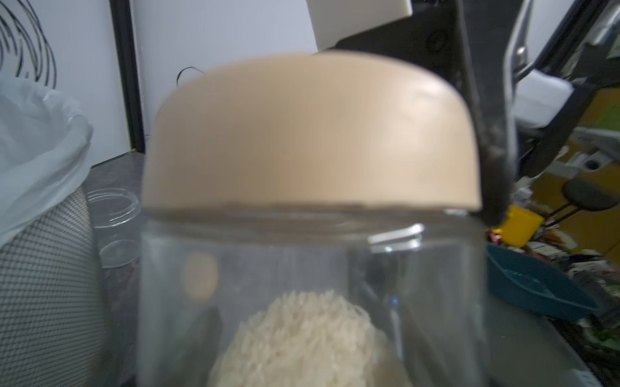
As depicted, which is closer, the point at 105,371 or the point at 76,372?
the point at 76,372

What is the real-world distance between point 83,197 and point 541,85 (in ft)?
1.634

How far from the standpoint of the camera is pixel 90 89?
21.30 inches

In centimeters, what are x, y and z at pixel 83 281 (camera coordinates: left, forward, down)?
(17.9, 17.2, 6.4)

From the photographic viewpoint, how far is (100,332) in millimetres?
224

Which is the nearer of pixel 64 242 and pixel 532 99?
pixel 64 242

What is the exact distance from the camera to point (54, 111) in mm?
172

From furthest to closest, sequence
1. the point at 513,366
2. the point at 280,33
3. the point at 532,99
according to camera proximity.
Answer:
the point at 280,33, the point at 513,366, the point at 532,99

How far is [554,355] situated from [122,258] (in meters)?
0.886

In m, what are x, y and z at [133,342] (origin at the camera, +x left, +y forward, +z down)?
(0.241, 0.298, 0.190)

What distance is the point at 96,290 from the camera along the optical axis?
0.195 m

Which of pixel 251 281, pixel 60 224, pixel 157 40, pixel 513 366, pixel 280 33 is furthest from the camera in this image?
pixel 157 40

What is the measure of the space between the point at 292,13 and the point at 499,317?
2.706ft

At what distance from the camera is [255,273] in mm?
63

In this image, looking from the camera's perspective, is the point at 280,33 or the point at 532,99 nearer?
the point at 532,99

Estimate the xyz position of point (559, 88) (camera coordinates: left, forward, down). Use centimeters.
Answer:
(-32.4, 27.7, -13.0)

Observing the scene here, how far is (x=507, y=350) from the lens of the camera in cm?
43.2

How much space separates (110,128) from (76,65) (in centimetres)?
15.7

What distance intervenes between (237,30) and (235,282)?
0.657 meters

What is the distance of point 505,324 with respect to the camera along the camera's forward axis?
1.592 feet

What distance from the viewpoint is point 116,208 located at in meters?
0.486

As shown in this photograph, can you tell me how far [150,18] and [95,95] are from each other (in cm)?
23.5

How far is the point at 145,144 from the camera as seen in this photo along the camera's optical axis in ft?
2.368
